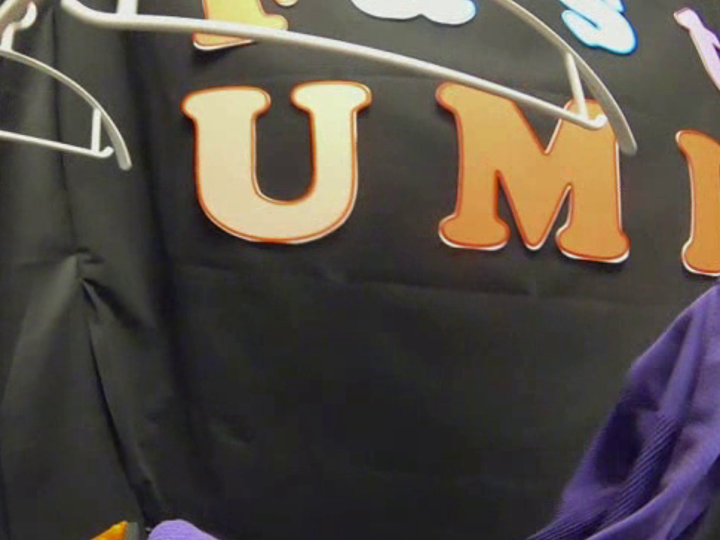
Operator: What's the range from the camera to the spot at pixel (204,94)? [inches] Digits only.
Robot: 24.0
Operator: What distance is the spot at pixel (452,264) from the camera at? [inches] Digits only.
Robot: 22.5
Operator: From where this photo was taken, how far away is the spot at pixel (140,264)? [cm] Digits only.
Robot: 66.3
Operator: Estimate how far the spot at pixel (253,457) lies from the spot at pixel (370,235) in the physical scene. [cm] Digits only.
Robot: 38.3
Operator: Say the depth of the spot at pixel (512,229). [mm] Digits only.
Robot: 561
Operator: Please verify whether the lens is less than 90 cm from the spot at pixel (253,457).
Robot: Yes.
